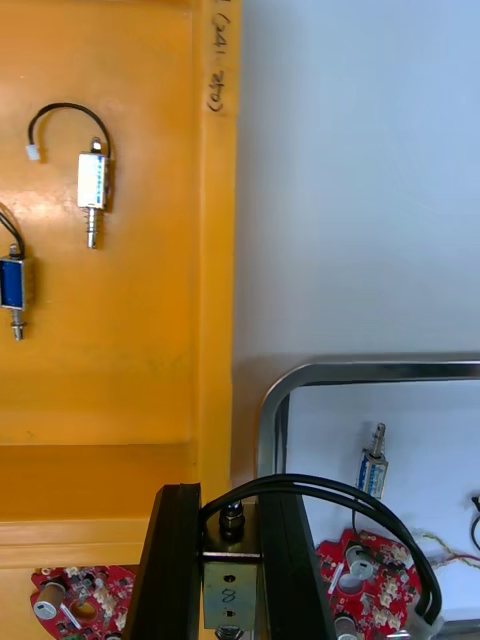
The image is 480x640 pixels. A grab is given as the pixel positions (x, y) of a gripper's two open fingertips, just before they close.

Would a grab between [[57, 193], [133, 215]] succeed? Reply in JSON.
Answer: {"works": true}

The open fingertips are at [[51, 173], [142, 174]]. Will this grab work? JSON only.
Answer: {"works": true}

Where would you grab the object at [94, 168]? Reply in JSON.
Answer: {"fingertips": [[64, 199], [128, 206]]}

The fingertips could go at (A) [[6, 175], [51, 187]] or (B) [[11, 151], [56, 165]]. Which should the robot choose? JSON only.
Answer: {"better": "B", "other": "misses"}

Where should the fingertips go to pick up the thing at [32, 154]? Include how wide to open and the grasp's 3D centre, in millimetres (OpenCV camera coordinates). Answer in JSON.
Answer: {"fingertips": [[11, 134], [60, 139]], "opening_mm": 28, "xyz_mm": [-112, -99, 223]}

